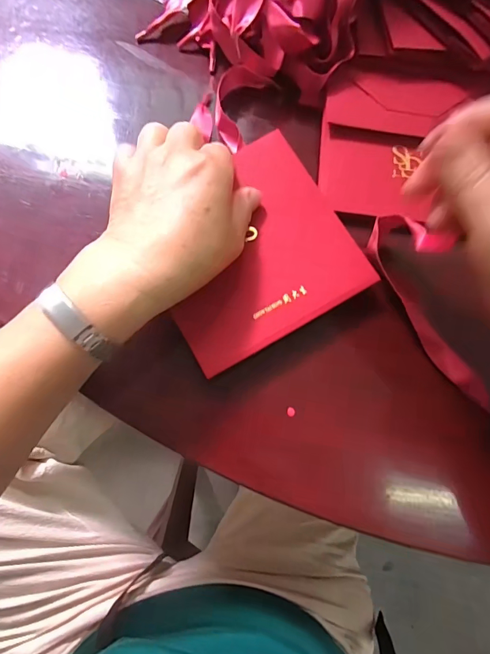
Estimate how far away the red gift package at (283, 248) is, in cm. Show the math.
Edge pixels: (172, 316), (338, 218)
Physical span ≈ 13.6 cm
Span in the image = √((338 - 172)² + (316 - 218)²) = 193 px
Focal length ≈ 370 px
Distance = focal length × physical span / span in the image = 370 × 13.6 / 193 = 26.1 cm
